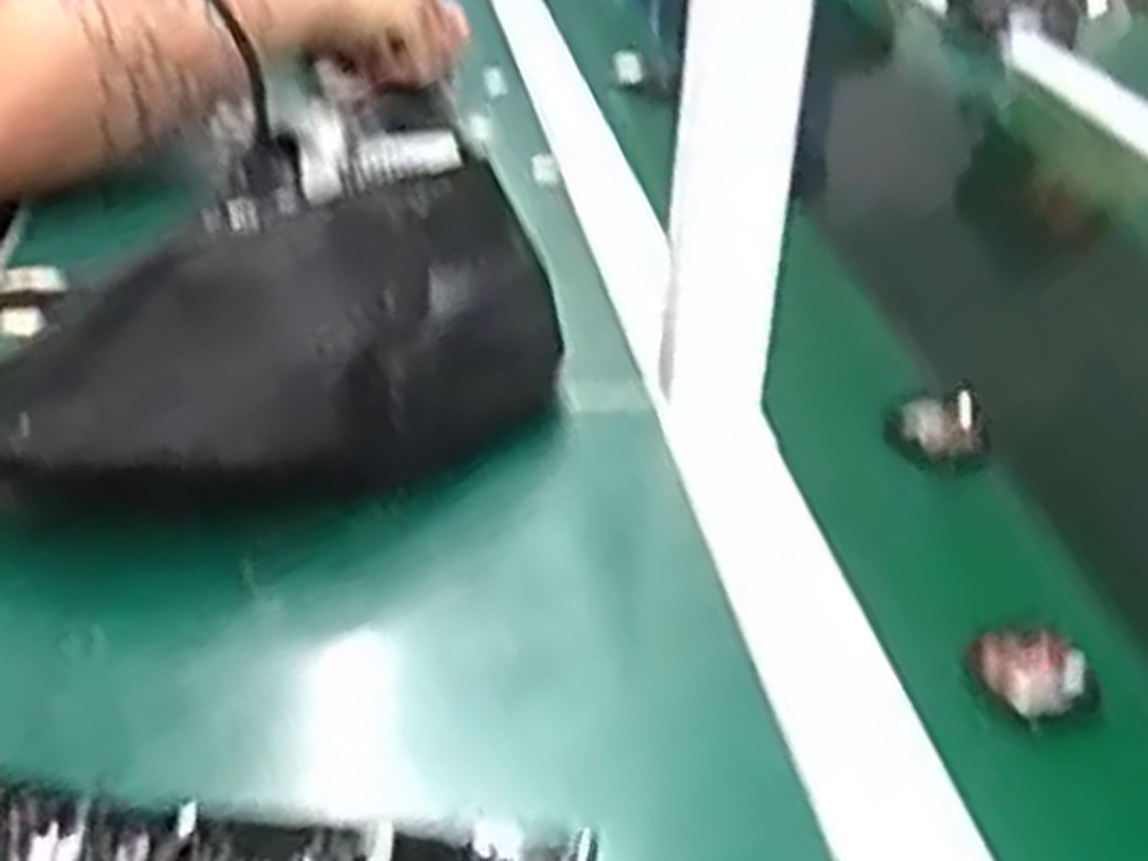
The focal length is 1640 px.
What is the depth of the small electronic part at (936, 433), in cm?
72.7
